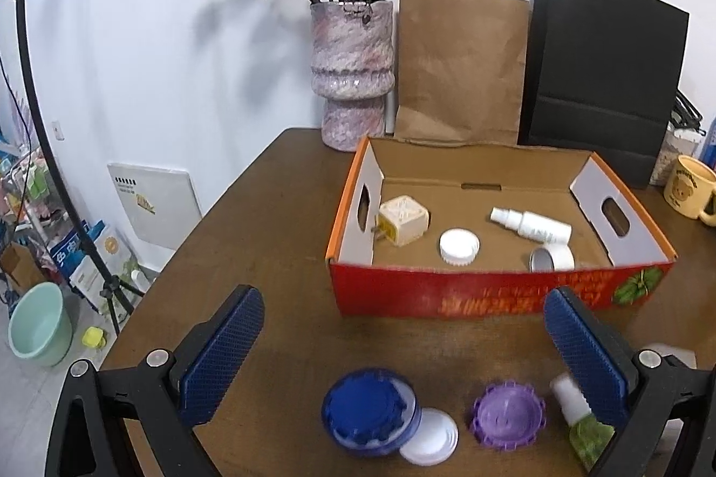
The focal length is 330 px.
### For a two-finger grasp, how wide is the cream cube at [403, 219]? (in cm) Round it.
6

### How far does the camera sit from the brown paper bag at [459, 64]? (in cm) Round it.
48

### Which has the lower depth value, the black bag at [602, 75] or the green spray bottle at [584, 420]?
green spray bottle

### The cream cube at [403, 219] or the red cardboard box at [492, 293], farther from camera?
cream cube

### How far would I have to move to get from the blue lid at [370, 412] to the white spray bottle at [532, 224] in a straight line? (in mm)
264

